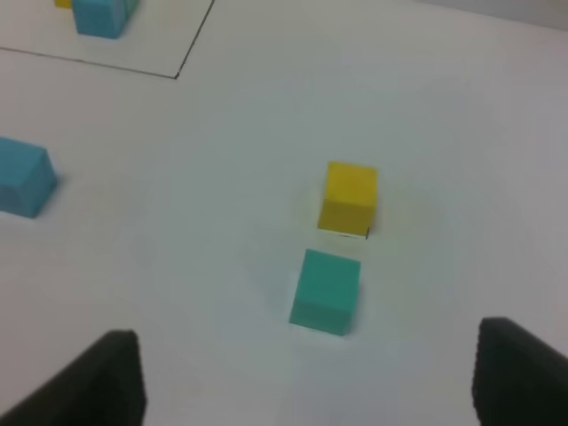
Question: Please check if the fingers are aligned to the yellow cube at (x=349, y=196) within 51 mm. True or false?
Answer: False.

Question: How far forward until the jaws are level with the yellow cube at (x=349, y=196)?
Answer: 283 mm.

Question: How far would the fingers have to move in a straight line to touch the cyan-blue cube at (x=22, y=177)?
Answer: 332 mm.

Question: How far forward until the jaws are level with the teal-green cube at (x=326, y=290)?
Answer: 212 mm.

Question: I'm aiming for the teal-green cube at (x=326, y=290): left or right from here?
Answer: Right.

